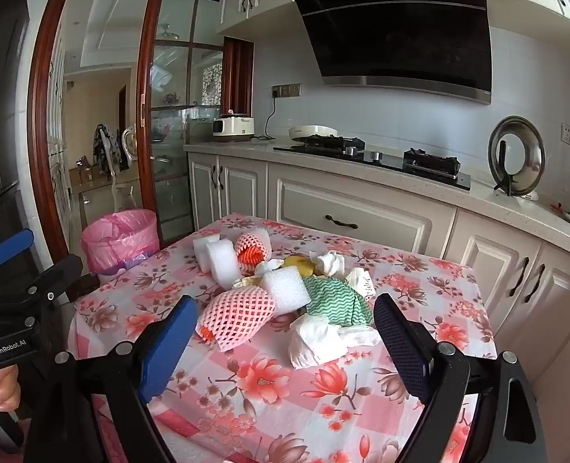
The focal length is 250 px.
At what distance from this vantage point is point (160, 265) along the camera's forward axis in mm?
539

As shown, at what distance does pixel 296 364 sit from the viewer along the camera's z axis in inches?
11.92

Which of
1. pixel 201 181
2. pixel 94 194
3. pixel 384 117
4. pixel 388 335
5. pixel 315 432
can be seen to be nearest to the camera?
pixel 388 335

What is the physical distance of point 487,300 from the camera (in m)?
0.529

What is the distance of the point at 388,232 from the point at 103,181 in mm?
5178

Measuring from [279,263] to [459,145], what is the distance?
1.042 metres

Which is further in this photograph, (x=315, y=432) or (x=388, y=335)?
(x=315, y=432)

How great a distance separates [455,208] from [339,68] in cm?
95.2

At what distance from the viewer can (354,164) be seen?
0.719m

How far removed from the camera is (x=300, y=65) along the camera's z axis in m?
1.340

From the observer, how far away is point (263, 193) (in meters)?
1.074

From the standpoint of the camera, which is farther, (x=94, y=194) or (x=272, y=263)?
(x=94, y=194)

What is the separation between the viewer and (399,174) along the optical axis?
0.642m

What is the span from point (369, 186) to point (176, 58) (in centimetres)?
158.2

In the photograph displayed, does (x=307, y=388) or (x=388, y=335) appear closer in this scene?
(x=388, y=335)

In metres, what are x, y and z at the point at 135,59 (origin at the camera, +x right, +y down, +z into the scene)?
(-2.975, -3.419, 3.257)

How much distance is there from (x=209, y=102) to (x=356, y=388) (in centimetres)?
193.6

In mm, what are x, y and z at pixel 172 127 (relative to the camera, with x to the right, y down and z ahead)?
(-792, -729, 1486)

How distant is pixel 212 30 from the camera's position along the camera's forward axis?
134.3 cm

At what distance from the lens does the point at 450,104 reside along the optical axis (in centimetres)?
85.9

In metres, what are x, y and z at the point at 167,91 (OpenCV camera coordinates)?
(-0.808, -0.966, 1.346)

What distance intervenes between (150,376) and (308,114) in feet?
5.261

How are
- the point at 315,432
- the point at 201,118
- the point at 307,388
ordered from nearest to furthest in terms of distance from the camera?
the point at 315,432 < the point at 307,388 < the point at 201,118
